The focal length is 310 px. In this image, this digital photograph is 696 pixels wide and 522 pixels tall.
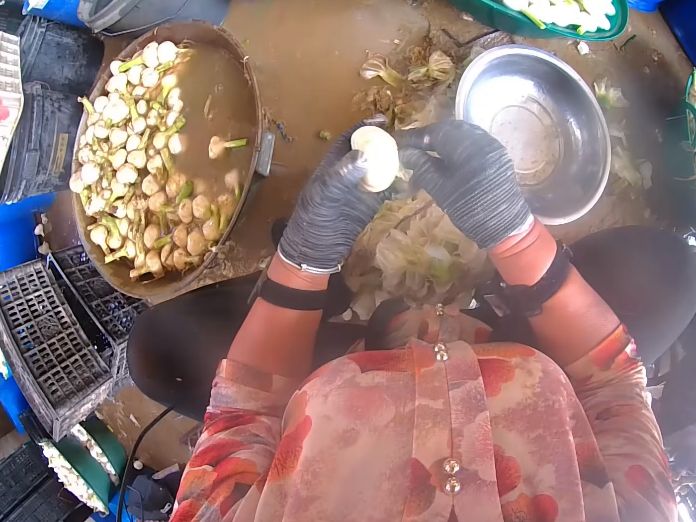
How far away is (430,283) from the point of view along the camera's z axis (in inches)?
19.95

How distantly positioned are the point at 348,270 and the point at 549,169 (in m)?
0.509

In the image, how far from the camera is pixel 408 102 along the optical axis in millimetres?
579

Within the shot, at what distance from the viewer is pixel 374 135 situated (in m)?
0.252

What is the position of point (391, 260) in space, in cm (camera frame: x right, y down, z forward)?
(7.3, 0.0, 51.3)

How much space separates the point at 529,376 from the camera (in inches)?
7.35

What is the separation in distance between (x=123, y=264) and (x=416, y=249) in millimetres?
714

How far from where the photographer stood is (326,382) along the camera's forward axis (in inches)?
9.03

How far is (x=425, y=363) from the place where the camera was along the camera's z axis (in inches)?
8.67

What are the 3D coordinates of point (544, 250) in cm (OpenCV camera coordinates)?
(17.4, -1.1, 23.0)

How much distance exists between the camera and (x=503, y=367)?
198mm

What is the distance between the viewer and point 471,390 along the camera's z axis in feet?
0.612

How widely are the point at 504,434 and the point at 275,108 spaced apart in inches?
28.69

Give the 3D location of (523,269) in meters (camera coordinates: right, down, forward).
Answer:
(0.154, 0.007, 0.237)

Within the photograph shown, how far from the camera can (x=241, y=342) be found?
0.296m
